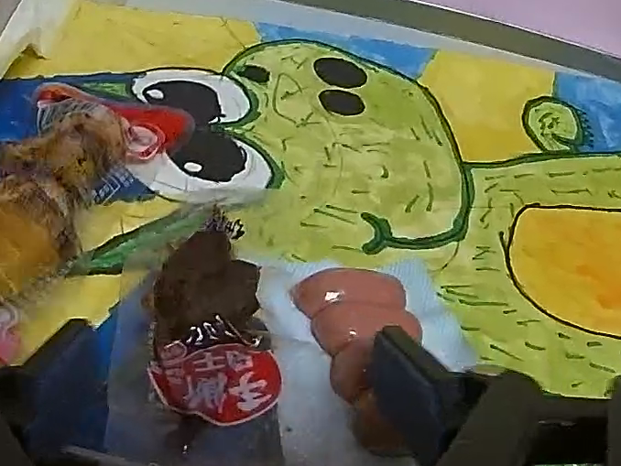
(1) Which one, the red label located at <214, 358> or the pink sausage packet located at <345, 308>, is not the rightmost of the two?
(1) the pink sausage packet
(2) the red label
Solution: (2)
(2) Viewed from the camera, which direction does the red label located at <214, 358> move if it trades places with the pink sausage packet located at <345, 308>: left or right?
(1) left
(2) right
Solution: (2)
